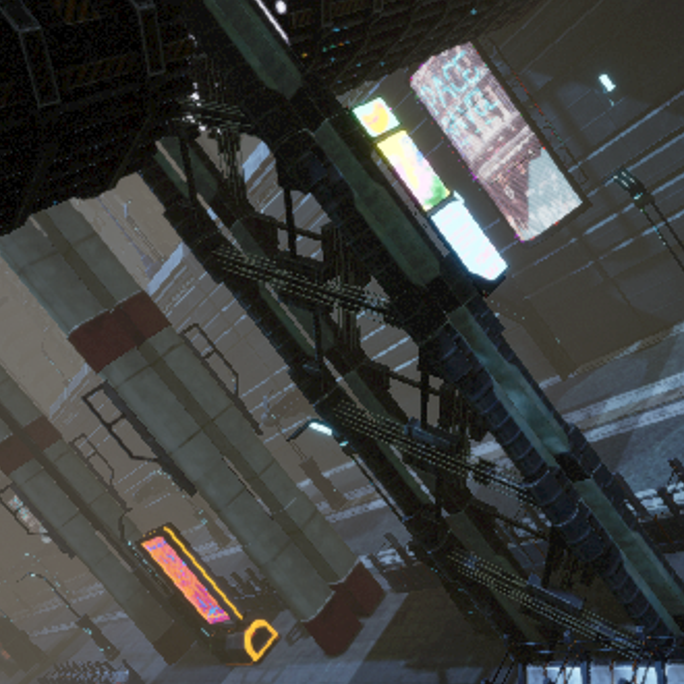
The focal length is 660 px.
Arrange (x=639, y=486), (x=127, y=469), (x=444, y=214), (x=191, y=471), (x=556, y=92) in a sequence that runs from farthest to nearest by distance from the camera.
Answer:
(x=127, y=469)
(x=556, y=92)
(x=191, y=471)
(x=639, y=486)
(x=444, y=214)

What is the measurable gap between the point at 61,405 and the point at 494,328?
1988 inches

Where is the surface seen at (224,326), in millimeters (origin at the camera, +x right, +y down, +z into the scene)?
(-5936, -770, 34225)

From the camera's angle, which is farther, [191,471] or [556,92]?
[556,92]

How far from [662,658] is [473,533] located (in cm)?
338

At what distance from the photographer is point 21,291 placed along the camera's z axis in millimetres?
72988

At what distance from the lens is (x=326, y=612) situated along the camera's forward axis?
1645 cm

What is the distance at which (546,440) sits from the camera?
9.10 m

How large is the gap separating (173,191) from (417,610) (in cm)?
1127

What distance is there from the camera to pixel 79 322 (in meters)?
15.8

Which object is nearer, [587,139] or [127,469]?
[587,139]

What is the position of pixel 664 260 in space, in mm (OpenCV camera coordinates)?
(9792, -2477, 19739)

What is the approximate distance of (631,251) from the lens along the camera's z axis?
20.0 metres

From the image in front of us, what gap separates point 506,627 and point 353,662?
641 cm

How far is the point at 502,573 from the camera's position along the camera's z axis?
10.1m

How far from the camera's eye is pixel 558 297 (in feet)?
72.9

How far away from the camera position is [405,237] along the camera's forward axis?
28.9 feet

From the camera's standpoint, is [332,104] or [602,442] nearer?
[332,104]

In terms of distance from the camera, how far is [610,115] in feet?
61.2

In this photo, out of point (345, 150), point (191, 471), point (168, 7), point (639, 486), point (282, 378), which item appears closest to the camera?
point (168, 7)

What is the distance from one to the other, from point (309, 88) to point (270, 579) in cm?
1206

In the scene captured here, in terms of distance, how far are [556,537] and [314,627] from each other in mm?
9434

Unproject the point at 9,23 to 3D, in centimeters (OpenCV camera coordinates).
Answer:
(-289, -277, 599)
